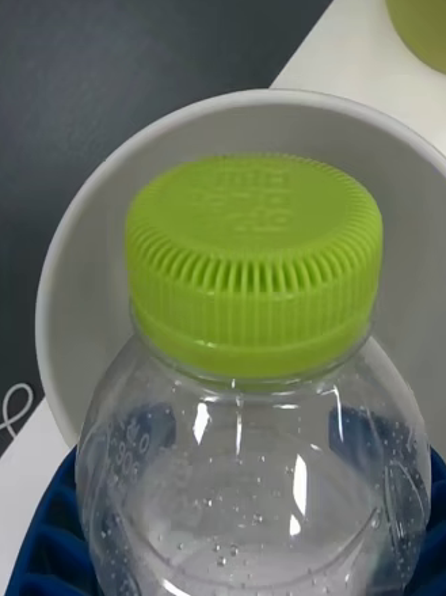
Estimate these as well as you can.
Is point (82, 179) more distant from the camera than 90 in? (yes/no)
no

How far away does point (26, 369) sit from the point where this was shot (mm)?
That's 1272 mm.

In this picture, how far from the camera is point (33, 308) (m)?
Somewhere near 1.245 m.

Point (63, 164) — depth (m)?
Its depth is about 1.176 m.

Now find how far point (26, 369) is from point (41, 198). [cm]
roughly 39.5 cm

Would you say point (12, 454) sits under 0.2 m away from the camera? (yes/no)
no

